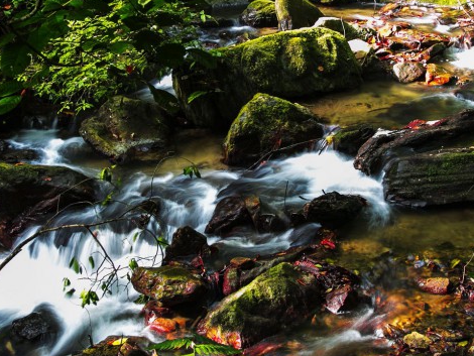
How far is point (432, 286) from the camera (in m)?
4.807
